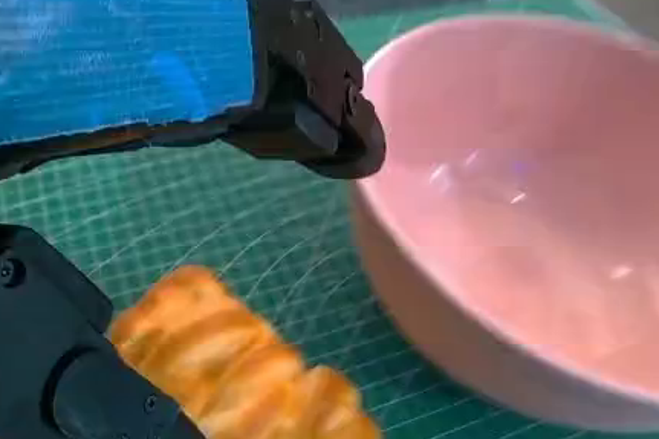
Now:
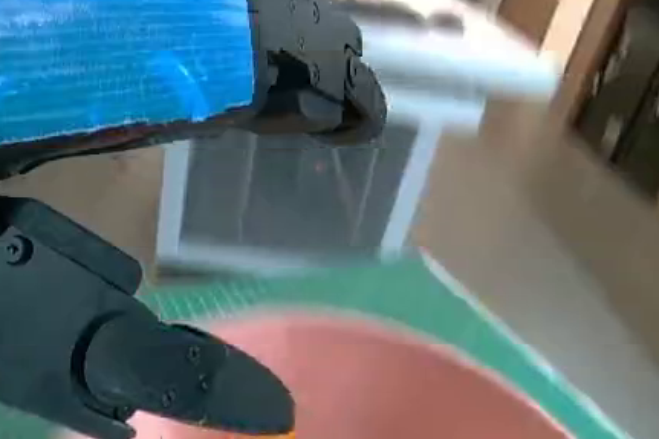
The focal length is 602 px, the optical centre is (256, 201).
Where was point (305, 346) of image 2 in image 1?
[497, 49]
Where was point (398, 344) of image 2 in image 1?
[588, 46]
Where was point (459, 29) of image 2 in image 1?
out of view
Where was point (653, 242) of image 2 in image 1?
out of view
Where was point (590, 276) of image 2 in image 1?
out of view
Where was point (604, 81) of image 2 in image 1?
out of view
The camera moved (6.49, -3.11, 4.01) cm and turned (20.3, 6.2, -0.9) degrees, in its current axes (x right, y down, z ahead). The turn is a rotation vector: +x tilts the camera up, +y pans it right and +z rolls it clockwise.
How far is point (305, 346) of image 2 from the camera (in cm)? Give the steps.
Match in image 1: (497, 49)
Lens distortion: small
Corrected for the turn = (497, 49) rotated by (-20.3, -6.2, 0.9) degrees = (420, 270)
Shift in x = 420 − 305 = 115 px
Pixels from centre = 420 − 256 = 164 px
Depth = (focal length × move right − pixels from centre × move ahead) / shift = (602 × 6.49 − 164 × 4.01) / 115 = (3906.98 − 657.64) / 115 = 3249.34 / 115 = 28.3 cm
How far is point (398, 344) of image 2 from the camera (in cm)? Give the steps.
Match in image 1: (588, 46)
Lens distortion: small
Corrected for the turn = (588, 46) rotated by (-20.3, -6.2, 0.9) degrees = (501, 270)
Shift in x = 501 − 398 = 103 px
Pixels from centre = 501 − 256 = 245 px
Depth = (focal length × move right − pixels from centre × move ahead) / shift = (602 × 6.49 − 245 × 4.01) / 103 = (3906.98 − 982.45) / 103 = 2924.53 / 103 = 28.4 cm
